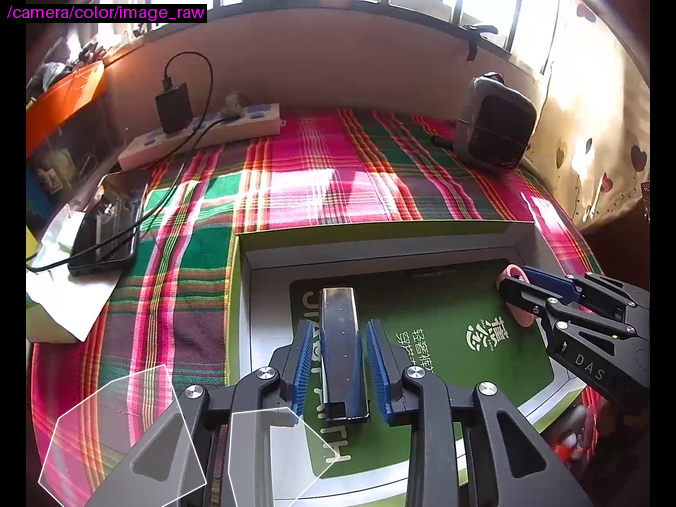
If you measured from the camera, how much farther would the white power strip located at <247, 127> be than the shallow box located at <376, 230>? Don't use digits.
Eleven centimetres.
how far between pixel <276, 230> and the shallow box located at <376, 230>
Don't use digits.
Six centimetres.
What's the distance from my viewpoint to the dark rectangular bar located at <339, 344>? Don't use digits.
Twelve centimetres.
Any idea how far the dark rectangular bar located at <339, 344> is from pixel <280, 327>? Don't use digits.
Four centimetres.
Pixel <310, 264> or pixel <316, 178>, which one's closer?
Pixel <310, 264>.
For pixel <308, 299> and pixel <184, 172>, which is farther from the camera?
Pixel <184, 172>.
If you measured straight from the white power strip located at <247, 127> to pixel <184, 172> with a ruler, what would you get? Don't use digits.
Ten centimetres.
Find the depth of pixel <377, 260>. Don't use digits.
Sixteen centimetres.
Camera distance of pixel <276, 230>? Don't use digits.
Thirteen centimetres.
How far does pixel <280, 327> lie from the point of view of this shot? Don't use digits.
Thirteen centimetres.
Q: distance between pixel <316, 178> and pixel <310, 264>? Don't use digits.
Ten centimetres.
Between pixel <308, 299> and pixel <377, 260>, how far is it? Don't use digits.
Five centimetres.
